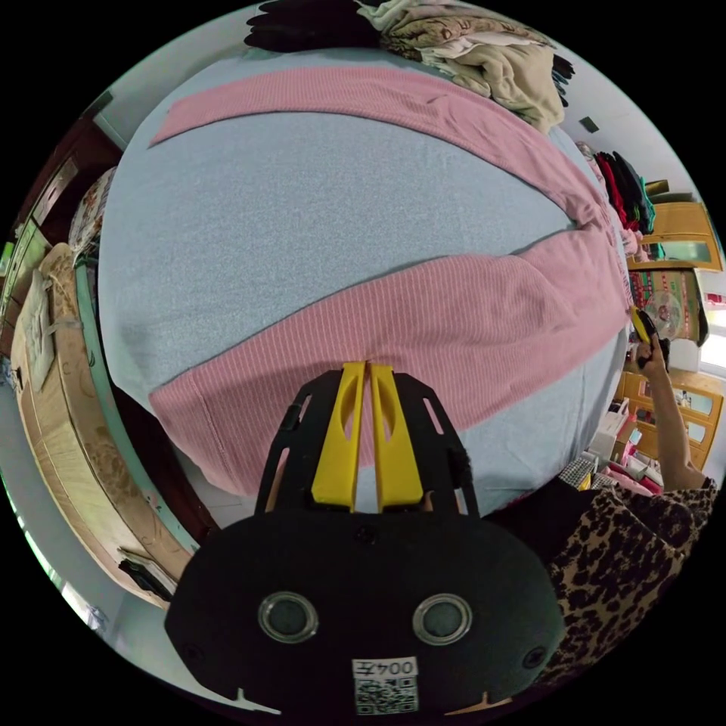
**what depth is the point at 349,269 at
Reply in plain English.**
0.15m or so.

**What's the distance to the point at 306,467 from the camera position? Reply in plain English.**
Approximately 0.07m.

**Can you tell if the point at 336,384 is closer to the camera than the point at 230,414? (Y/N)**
Y

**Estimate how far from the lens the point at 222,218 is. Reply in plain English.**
Its depth is about 0.12m.

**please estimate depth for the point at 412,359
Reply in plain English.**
The depth is 0.16m.

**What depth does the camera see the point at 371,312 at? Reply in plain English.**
About 0.15m from the camera.

